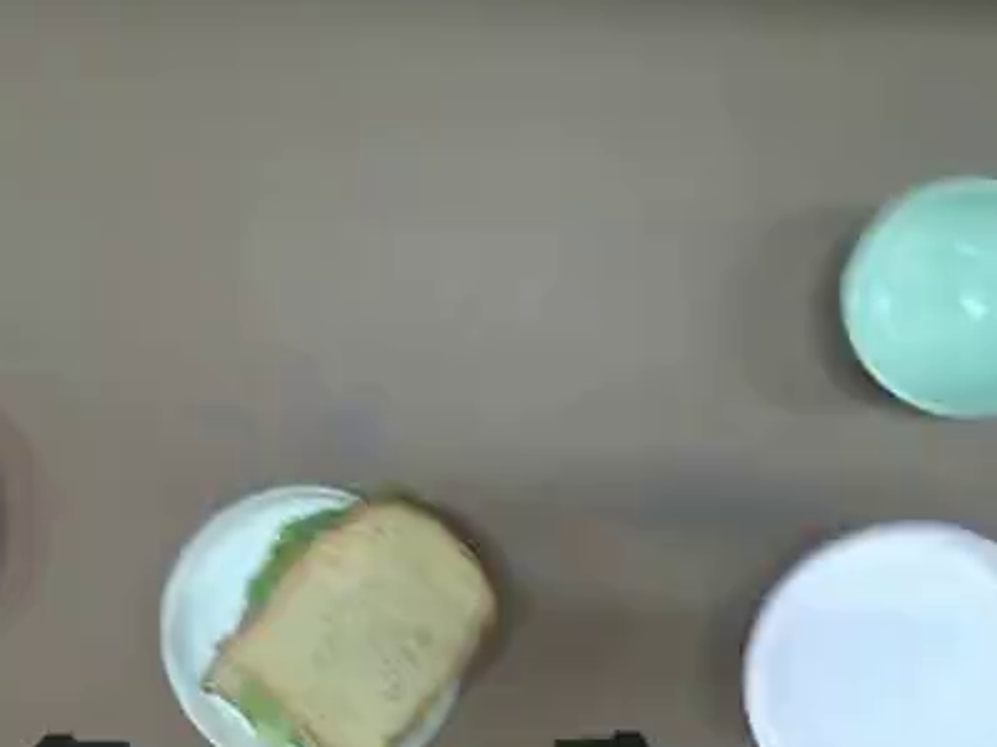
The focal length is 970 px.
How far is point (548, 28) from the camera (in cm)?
56.2
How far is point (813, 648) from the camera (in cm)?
56.7
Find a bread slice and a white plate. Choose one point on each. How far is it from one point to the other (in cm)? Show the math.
Bread slice: at (376, 620), depth: about 53.6 cm
White plate: at (913, 663), depth: about 56.1 cm
Gap in the image plane: about 31.4 cm
Depth gap = 56.1 - 53.6 = 2.5 cm
Distance = sqrt(gap in the image plane^2 + depth gap^2) = sqrt(31.4^2 + 2.5^2) = 31.5 cm
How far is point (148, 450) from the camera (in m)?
0.611
